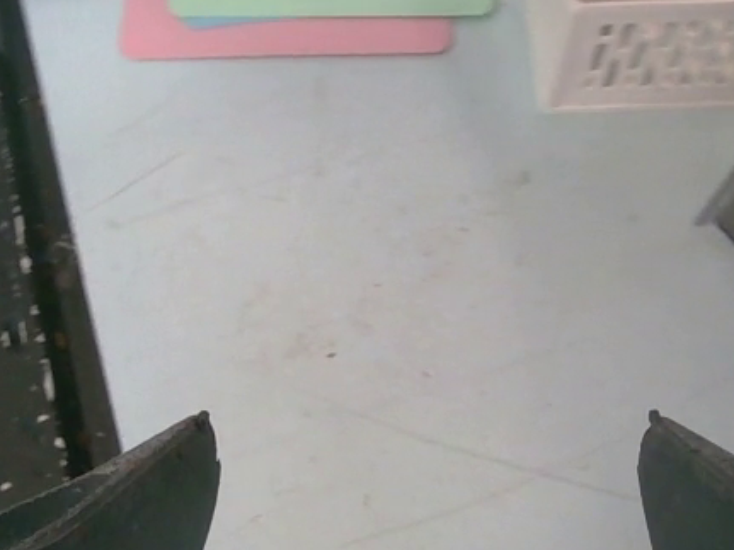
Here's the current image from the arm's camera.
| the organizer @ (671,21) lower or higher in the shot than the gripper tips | Higher |
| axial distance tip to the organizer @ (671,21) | 0.315 m |
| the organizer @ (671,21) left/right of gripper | Right |
